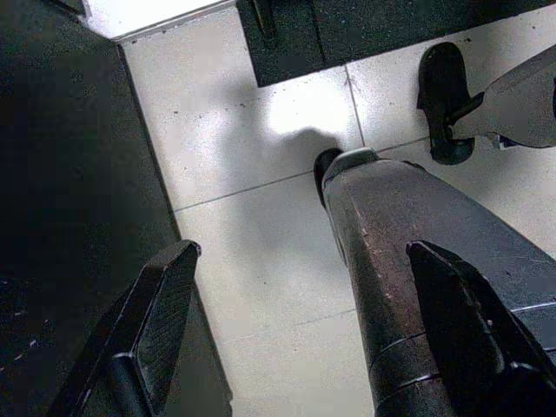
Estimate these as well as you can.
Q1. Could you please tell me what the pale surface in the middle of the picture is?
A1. A tiled floor

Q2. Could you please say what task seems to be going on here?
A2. Unclear from this photo

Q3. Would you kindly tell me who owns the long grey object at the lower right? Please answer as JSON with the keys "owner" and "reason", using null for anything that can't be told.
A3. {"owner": null, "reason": "The photo doesn't show who owns it."}

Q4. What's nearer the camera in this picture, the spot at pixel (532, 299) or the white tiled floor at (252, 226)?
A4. The spot at pixel (532, 299), it seems.

